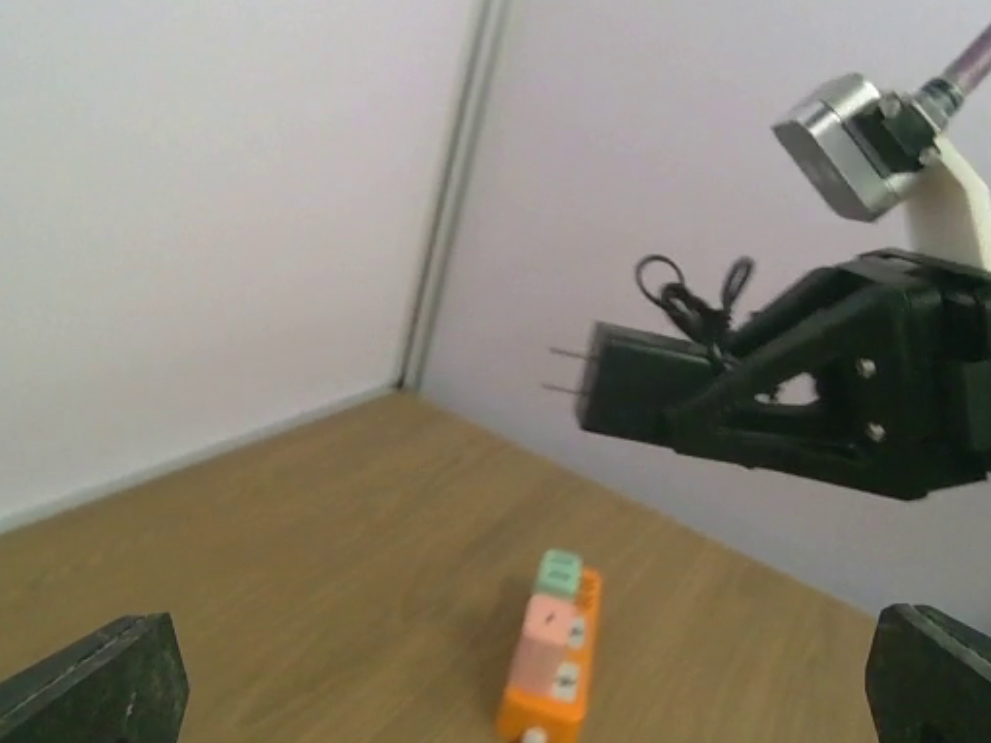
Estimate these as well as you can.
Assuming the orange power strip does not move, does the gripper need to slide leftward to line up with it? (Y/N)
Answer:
N
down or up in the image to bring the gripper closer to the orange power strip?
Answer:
Down
